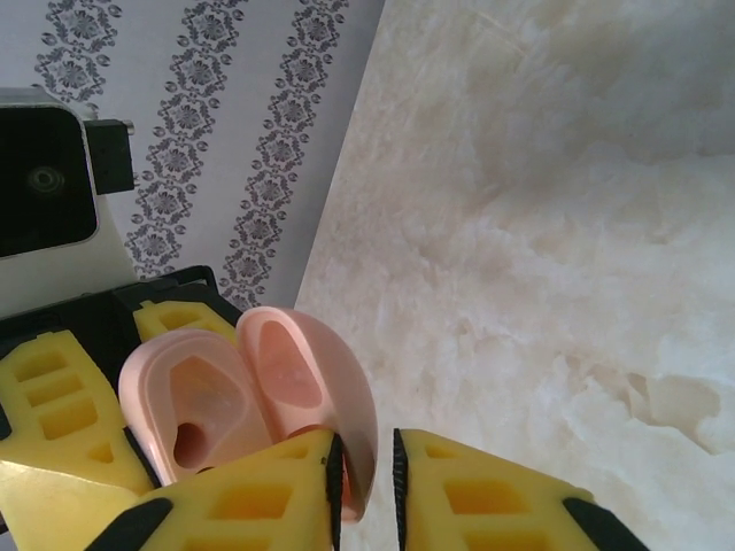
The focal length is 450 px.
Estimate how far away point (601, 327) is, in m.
0.24
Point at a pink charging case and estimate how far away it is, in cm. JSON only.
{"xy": [204, 402], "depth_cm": 9.1}
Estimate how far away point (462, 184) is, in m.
0.37
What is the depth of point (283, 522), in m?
0.06
